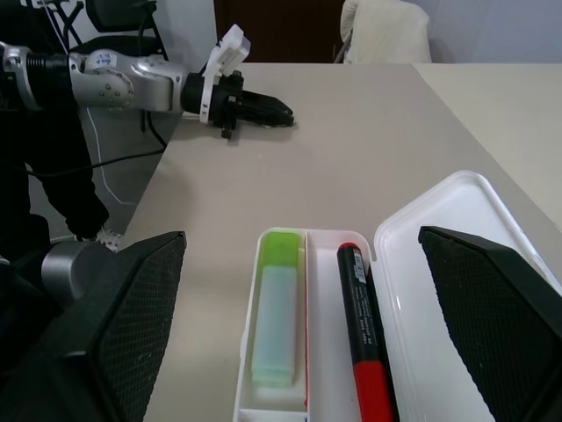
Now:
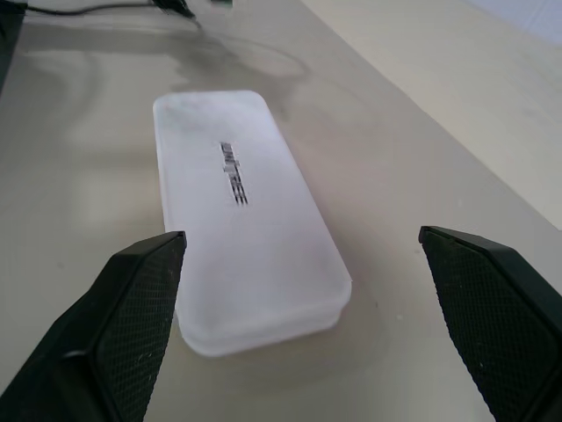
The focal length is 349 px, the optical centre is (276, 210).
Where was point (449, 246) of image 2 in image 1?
on the gripper
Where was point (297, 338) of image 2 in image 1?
out of view
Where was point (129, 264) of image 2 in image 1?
on the gripper
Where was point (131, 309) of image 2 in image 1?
on the gripper
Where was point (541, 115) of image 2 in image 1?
out of view
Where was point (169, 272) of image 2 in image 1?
on the gripper
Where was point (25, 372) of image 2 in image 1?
on the gripper
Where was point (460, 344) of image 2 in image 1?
on the gripper
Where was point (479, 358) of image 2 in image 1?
on the gripper
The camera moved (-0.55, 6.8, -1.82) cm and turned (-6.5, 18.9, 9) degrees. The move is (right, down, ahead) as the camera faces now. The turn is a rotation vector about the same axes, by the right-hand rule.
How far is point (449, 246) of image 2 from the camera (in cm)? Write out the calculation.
Match in image 1: it moves with the camera, so can't triangulate
Depth by eye ≈ 8.8 cm
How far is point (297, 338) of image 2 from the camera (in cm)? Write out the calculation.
Match in image 1: out of view, so can't triangulate
Depth by eye ≈ 16.4 cm
